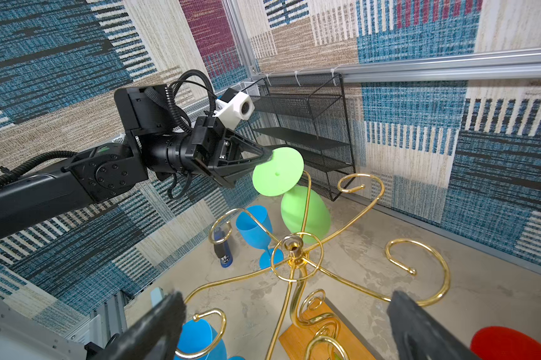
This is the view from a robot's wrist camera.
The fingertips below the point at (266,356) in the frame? no
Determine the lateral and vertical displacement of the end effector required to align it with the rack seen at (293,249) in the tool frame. right: 0.6 centimeters, down: 6.4 centimeters
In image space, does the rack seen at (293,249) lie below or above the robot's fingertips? above
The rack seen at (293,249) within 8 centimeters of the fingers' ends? no
